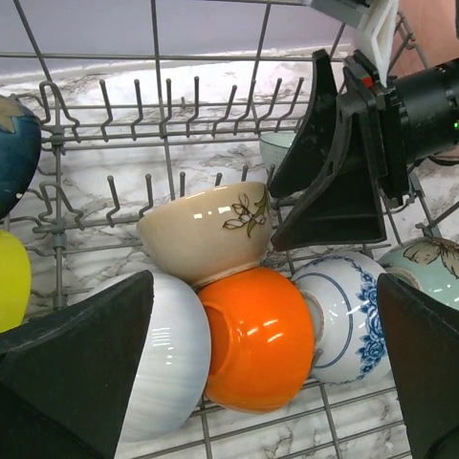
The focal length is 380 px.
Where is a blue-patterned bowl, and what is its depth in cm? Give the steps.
Pixel: (5, 128)
Edge pixels: (6, 98), (6, 215)
Span in the image = 215 - 98 = 117 px
Physical span: about 9.6 cm
Depth = focal length * physical span / span in the image = 380 * 9.6 / 117 = 31.2 cm
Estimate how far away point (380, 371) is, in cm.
29.6
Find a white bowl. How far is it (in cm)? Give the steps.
Pixel: (337, 284)
Edge pixels: (336, 252), (348, 381)
Span in the image = sqrt((348 - 336)^2 + (381 - 252)^2) = 130 px
Physical span: about 10.4 cm
Depth = focal length * physical span / span in the image = 380 * 10.4 / 130 = 30.4 cm
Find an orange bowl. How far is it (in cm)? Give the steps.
Pixel: (262, 332)
Edge pixels: (253, 269), (262, 412)
Span in the image = sqrt((262 - 253)^2 + (412 - 269)^2) = 143 px
Physical span: about 10.8 cm
Depth = focal length * physical span / span in the image = 380 * 10.8 / 143 = 28.7 cm
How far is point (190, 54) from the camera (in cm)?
54.0
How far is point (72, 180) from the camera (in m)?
0.417
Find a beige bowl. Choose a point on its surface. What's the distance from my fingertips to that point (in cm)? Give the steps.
Where the fingertips would meet: pixel (264, 281), depth: about 14.9 cm
Beige bowl: pixel (207, 236), depth: about 27.8 cm
Ahead = object depth - fingertip depth = 27.8 - 14.9 = 12.9 cm
Right of the fingertips: about -4.8 cm
Down from the fingertips: about -1.7 cm
Distance = sqrt(ahead^2 + right^2 + down^2) = sqrt(12.9^2 + (-4.8)^2 + (-1.7)^2) = 13.9 cm
